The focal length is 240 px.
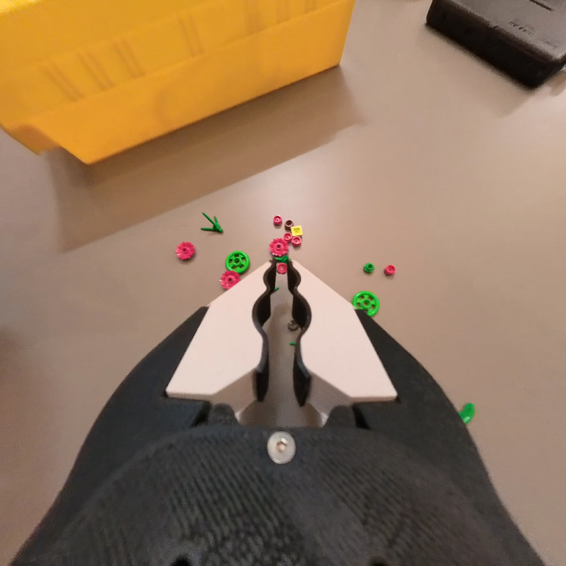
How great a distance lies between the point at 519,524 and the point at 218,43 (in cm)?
36.2

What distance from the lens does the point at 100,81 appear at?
16.8cm

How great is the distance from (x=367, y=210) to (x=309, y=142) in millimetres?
84

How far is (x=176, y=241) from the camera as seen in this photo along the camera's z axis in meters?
0.20

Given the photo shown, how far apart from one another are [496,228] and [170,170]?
0.897ft

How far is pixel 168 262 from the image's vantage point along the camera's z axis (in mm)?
191

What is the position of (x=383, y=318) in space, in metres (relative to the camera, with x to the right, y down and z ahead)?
(0.071, 0.025, 0.168)

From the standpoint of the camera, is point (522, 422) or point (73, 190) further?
point (73, 190)

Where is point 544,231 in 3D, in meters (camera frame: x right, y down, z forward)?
(0.195, -0.039, 0.177)

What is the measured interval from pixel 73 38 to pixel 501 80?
33.9cm

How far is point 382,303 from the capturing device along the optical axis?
0.562 ft

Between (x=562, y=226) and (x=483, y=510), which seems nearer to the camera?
(x=483, y=510)

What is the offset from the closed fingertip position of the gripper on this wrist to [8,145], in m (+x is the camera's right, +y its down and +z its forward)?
(-0.273, -0.122, 0.083)

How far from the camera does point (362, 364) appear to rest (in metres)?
0.07

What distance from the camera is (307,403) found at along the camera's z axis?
157mm

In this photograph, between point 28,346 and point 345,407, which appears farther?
point 28,346

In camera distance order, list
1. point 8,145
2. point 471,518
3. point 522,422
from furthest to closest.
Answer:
point 8,145
point 522,422
point 471,518

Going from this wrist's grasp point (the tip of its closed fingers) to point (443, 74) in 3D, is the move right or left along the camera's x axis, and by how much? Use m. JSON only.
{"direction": "right", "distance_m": 0.152}

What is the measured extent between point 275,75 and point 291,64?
16mm

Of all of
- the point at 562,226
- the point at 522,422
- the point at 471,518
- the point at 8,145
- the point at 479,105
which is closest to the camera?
the point at 471,518

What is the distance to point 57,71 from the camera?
0.503 ft

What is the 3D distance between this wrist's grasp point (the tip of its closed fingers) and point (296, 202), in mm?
71

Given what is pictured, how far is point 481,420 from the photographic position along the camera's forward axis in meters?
0.15

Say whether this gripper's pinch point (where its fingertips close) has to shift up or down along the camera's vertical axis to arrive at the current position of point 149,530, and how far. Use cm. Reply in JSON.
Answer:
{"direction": "down", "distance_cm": 5.6}

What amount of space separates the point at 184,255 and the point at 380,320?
0.510 ft

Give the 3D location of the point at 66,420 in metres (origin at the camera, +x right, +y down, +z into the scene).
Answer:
(-0.150, 0.095, 0.164)

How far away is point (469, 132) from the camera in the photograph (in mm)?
206
